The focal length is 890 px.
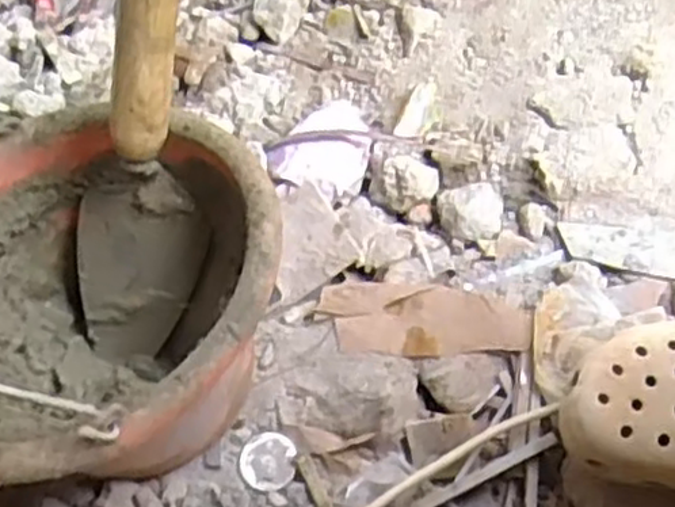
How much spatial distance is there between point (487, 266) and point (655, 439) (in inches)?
8.07

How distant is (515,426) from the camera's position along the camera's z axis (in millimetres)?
605

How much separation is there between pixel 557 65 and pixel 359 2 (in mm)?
199

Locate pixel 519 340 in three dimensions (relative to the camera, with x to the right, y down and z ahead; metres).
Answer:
(0.131, 0.063, 0.634)

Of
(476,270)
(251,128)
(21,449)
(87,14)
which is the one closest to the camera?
(21,449)

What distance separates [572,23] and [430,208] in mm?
213

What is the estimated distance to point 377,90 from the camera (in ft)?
2.584

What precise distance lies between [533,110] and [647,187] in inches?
4.63

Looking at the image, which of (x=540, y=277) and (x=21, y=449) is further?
(x=540, y=277)

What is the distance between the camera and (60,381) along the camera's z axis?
0.566m

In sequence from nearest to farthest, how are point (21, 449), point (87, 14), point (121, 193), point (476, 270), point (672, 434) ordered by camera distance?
point (21, 449) < point (672, 434) < point (121, 193) < point (476, 270) < point (87, 14)

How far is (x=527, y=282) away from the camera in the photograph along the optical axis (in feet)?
2.219

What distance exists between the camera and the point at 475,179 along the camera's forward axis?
2.410ft

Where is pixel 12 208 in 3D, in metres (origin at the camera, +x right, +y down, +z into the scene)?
(-0.221, -0.032, 0.630)

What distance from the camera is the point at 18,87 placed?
0.874 meters

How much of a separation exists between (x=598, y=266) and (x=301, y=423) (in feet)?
0.821

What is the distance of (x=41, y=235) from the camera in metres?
0.657

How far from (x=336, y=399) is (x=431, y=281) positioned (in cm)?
11.6

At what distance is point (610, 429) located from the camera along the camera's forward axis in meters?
0.533

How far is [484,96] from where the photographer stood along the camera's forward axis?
0.756m

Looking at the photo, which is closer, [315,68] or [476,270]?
[476,270]

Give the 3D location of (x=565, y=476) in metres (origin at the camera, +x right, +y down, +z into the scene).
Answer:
(0.150, 0.147, 0.581)

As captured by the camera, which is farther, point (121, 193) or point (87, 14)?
point (87, 14)
